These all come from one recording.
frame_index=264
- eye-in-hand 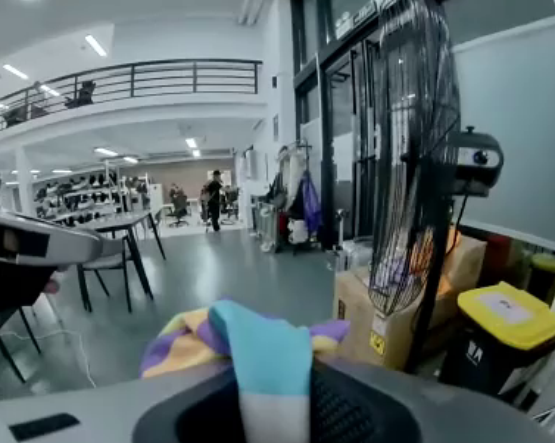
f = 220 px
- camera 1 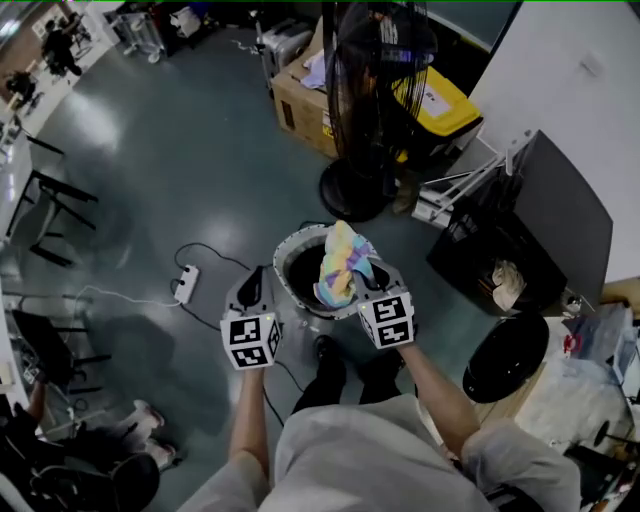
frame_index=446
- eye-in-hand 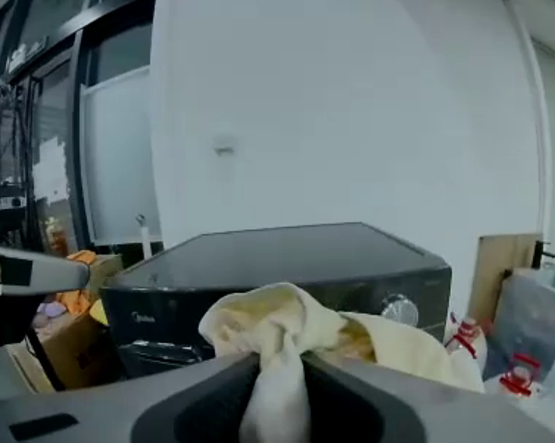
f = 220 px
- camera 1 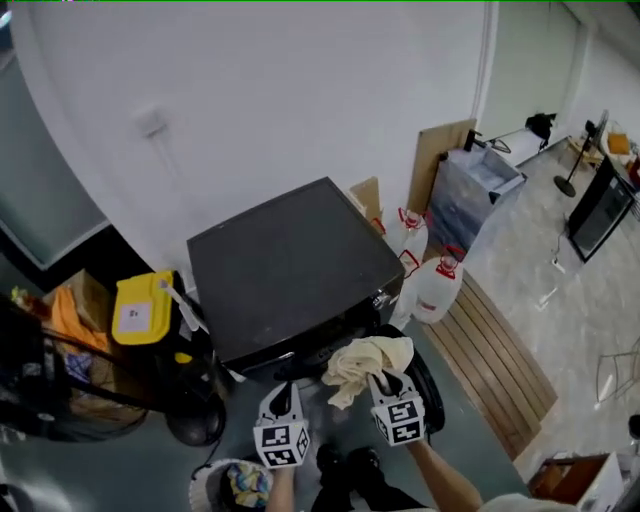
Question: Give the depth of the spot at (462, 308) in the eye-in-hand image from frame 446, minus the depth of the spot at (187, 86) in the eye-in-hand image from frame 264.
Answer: -324 cm

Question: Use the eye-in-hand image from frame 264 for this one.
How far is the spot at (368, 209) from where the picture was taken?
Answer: 218 cm

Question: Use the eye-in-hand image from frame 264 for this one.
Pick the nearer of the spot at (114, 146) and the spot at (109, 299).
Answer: the spot at (109, 299)

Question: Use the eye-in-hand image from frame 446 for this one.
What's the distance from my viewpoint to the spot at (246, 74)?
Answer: 95 cm

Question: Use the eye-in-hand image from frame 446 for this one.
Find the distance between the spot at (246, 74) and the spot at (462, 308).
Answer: 173 cm

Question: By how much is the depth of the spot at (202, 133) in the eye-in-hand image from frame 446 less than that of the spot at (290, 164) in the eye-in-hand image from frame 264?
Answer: 196 cm

